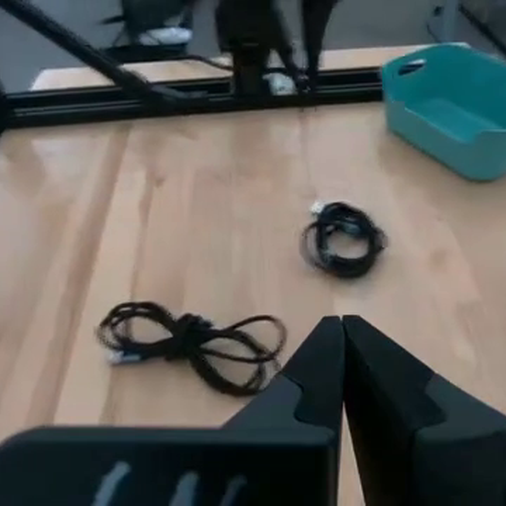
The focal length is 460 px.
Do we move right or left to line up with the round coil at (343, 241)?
right

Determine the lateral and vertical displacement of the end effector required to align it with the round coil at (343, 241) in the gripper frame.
right: 3.8 cm, down: 9.3 cm

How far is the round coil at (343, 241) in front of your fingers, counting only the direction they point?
about 34.2 cm

